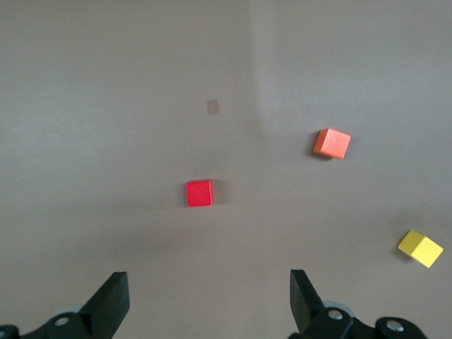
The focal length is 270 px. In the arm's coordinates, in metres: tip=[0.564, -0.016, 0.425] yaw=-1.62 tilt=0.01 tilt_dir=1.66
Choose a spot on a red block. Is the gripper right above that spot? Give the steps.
Red block: pixel (200, 193)
Where the gripper would land: (225, 183)
Offset right in the picture ≈ -0.048 m
Offset up in the picture ≈ -0.013 m
Picture right, in the arm's axes = (cos(yaw), sin(yaw)) = (cos(-1.62), sin(-1.62)) = (-0.049, -0.999)
Picture up, in the arm's axes = (-sin(yaw), cos(yaw)) = (0.999, -0.049)
Move = offset right × picture right + offset up × picture up = -0.048 × (-0.049, -0.999) + (-0.013) × (0.999, -0.049) = (-0.011, 0.049) m
Target = tip + move = (0.564, -0.016) + (-0.011, 0.049) = (0.553, 0.033) m
Length of the move = √((-0.011)² + 0.049²) = 0.050 m
Lined up (within 0.02 m)? 0.050 ≥ 0.02, so no
